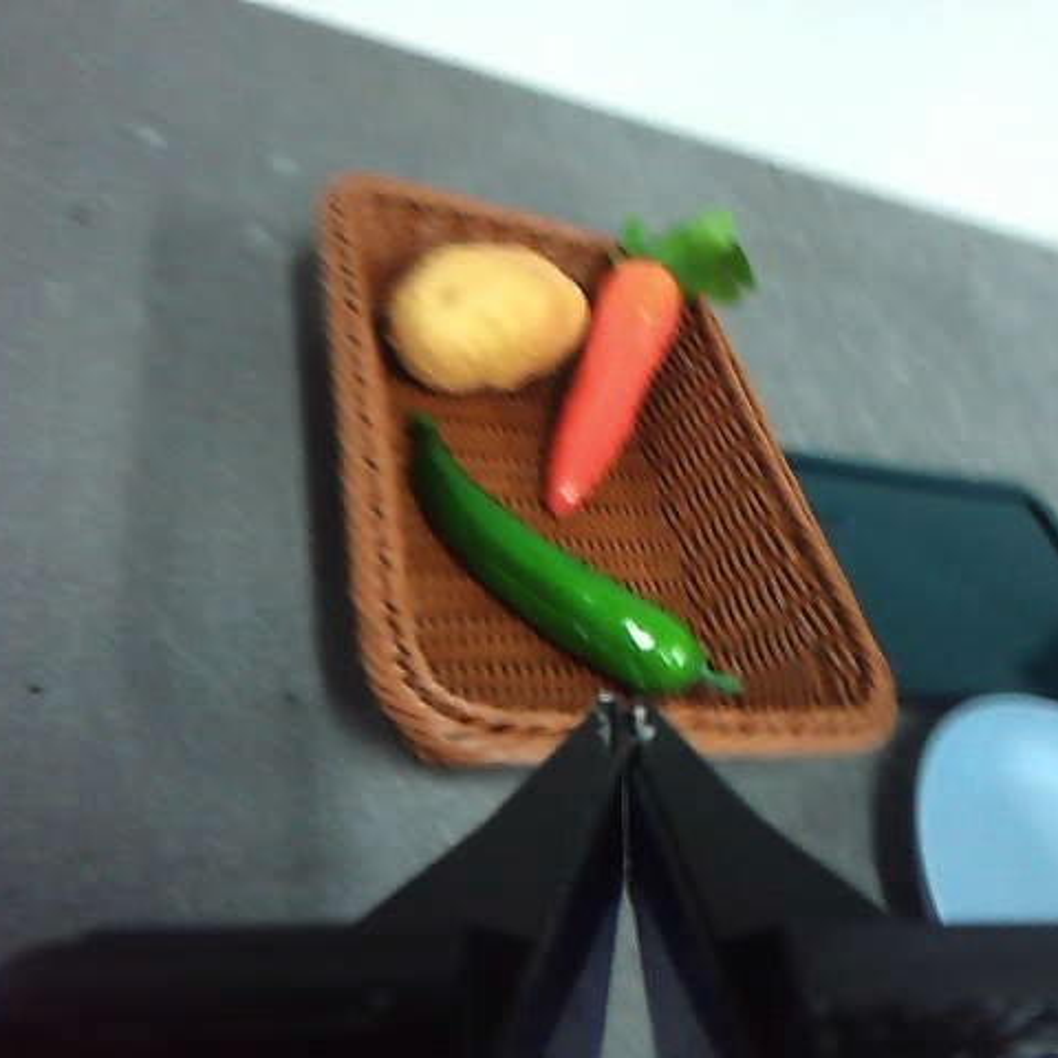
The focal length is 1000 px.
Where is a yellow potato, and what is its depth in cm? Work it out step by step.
Location: (488, 316)
Endpoints: (386, 318), (589, 318)
Size in pixels = 589 - 386 = 203 px
Actual size: about 9.1 cm
Depth = focal length * actual size / size in pixels = 1000 * 9.1 / 203 = 44.8 cm
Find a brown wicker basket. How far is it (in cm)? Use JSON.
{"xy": [384, 598], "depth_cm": 29.7}
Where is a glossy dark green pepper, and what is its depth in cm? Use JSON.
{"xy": [547, 578], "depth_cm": 36.4}
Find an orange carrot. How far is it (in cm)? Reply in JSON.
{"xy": [609, 382], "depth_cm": 44.2}
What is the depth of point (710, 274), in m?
0.482
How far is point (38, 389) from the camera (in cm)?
37.1
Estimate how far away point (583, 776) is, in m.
0.105
